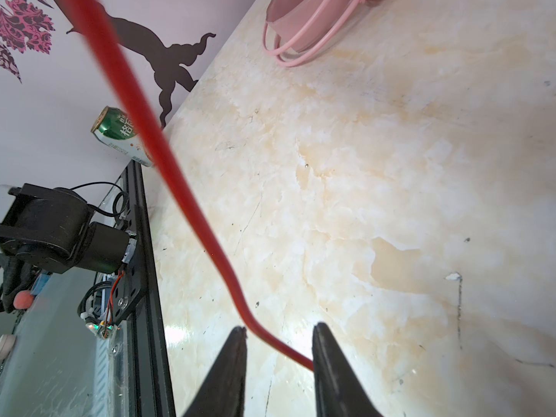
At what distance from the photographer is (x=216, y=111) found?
429 millimetres

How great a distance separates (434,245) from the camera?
0.156 m

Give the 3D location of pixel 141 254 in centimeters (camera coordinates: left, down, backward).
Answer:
(20.1, 6.2, -38.3)

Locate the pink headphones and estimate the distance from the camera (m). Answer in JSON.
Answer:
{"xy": [303, 25], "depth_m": 0.277}

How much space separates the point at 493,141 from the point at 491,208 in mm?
41

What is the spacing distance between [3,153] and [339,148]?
0.692 meters

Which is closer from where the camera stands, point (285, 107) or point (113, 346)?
point (285, 107)

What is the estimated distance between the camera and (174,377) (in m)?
0.256

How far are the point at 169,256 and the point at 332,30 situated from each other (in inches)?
12.76

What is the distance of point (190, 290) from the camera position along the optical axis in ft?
0.954

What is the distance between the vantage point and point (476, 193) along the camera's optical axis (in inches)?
5.95

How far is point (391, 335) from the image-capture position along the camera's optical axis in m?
0.154

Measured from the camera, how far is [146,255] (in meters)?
0.385

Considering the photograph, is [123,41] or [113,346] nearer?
[113,346]

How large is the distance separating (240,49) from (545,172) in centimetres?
47.5

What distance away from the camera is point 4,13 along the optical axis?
42.3 centimetres

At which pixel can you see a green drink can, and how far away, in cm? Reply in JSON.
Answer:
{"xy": [122, 136], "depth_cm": 45.1}

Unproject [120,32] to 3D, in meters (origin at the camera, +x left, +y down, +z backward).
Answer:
(0.324, -0.340, -0.507)

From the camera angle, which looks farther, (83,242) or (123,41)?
(123,41)
